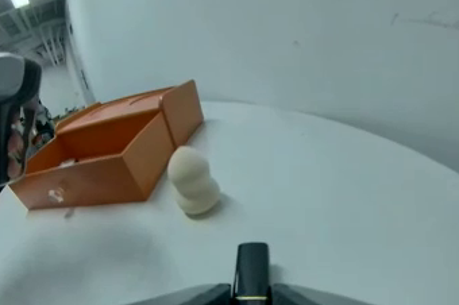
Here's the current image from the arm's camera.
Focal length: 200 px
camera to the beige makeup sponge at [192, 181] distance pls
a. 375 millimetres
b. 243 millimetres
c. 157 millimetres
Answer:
c.
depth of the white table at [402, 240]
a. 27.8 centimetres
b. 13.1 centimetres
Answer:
b.
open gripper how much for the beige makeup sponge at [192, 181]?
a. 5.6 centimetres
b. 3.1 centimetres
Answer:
b.
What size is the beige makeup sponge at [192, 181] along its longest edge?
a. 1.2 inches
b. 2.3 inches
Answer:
b.
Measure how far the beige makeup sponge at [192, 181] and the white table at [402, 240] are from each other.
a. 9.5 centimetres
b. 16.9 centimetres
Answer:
b.
